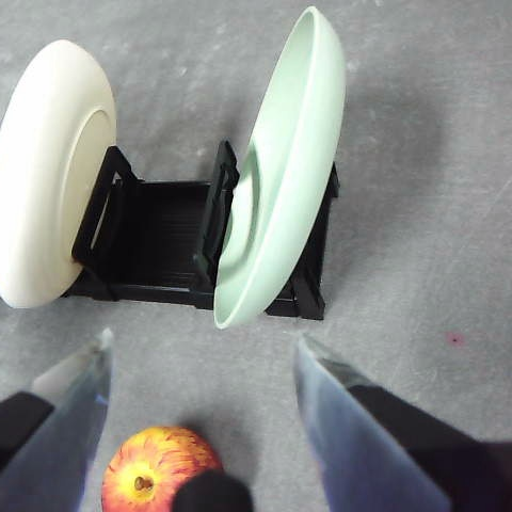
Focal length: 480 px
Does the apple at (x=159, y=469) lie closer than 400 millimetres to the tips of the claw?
Yes

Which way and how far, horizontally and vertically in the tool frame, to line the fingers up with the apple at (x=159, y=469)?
Left 26 millimetres / down 143 millimetres

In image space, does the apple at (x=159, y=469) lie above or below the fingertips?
Below

